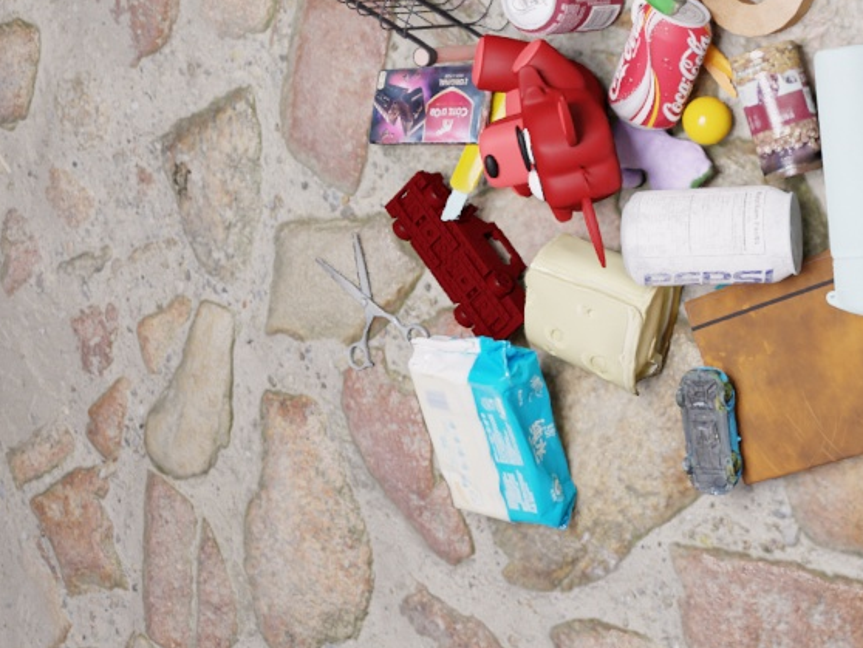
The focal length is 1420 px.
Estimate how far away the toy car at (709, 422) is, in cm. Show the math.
Endpoints: (703, 366), (715, 494)
True span ≈ 10.8 cm
Apparent span = √((715 − 703)² + (494 − 366)²) = 129 px
Distance from the camera = focal length × true span / apparent span = 1420 × 10.8 / 129 = 118.9 cm
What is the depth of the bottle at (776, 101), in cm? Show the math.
Endpoints: (762, 45), (795, 175)
True span ≈ 10.8 cm
Apparent span = √((795 − 762)² + (175 − 45)²) = 134 px
Distance from the camera = focal length × true span / apparent span = 1420 × 10.8 / 134 = 114.4 cm
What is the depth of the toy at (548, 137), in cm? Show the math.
Endpoints: (482, 37), (601, 265)
True span ≈ 21.3 cm
Apparent span = √((601 − 482)² + (265 − 37)²) = 257 px
Distance from the camera = focal length × true span / apparent span = 1420 × 21.3 / 257 = 117.7 cm
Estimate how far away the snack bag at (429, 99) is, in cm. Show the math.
Endpoints: (372, 106), (490, 105)
True span ≈ 10.9 cm
Apparent span = √((490 − 372)² + (106 − 105)²) = 118 px
Distance from the camera = focal length × true span / apparent span = 1420 × 10.9 / 118 = 131.2 cm
